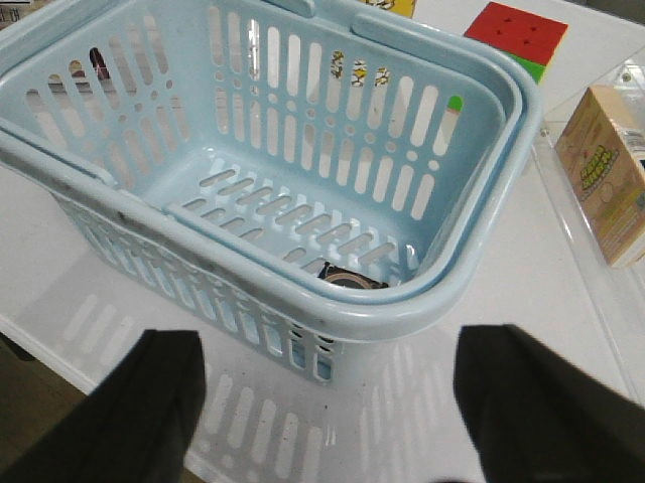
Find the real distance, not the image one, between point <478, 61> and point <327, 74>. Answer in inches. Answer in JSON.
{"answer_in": 4.5}
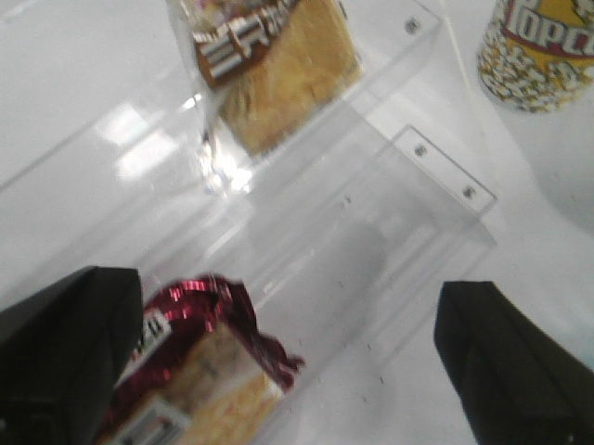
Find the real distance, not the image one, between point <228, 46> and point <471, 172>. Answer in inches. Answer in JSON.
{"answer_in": 9.1}
